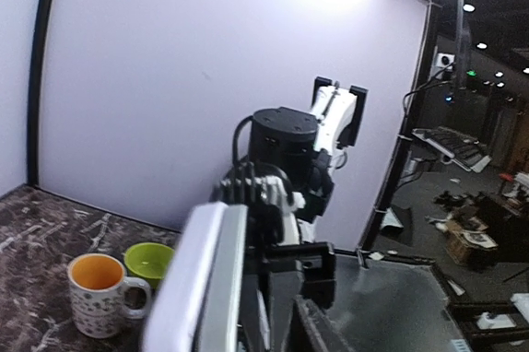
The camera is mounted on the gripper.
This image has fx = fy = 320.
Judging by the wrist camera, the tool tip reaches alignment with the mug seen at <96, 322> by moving down.
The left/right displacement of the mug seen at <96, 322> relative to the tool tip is 20.0 centimetres left.
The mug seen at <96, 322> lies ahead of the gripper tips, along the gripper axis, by 19.6 centimetres.
